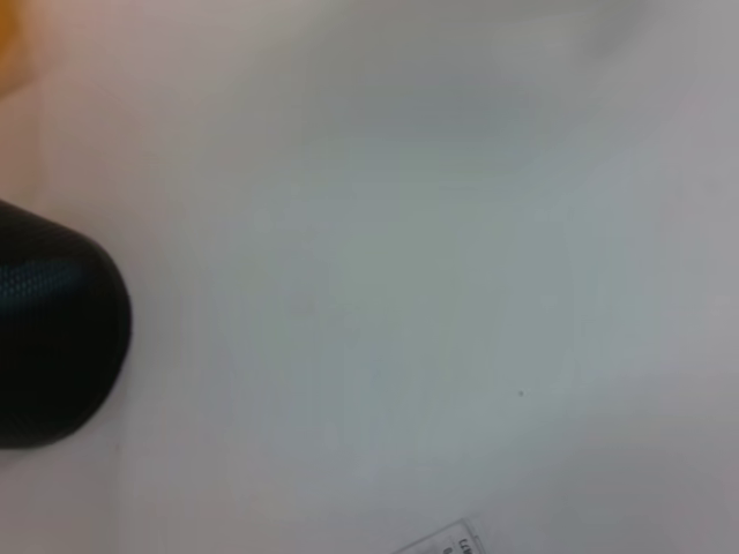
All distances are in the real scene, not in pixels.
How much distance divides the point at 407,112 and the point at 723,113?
9.2cm

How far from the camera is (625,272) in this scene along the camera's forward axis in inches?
7.88

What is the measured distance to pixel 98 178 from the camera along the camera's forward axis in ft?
0.83

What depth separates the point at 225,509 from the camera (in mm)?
217

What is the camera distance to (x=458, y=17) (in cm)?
22.9

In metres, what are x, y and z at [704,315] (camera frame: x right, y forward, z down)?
(0.093, 0.193, 0.010)

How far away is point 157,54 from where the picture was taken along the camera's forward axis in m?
0.26

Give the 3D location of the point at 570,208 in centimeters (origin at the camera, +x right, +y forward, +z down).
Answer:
(6.1, 20.8, -2.1)

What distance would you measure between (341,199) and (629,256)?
0.09 meters

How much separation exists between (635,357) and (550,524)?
51mm

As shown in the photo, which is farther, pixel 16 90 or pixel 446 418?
pixel 16 90

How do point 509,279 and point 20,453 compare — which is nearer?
point 509,279

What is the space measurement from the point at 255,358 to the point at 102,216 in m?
0.08

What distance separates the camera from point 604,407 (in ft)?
0.64

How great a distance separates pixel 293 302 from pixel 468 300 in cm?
5.5

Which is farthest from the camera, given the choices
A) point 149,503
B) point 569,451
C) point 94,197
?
point 94,197

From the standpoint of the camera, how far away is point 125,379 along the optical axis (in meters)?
0.23

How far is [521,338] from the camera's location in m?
0.20

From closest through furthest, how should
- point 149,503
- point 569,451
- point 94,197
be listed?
1. point 569,451
2. point 149,503
3. point 94,197

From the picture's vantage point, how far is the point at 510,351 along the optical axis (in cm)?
20.4

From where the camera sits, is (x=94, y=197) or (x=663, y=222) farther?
(x=94, y=197)

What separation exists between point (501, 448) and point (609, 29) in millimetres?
130

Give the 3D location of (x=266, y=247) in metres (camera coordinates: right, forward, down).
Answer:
(-0.031, 0.231, -0.011)
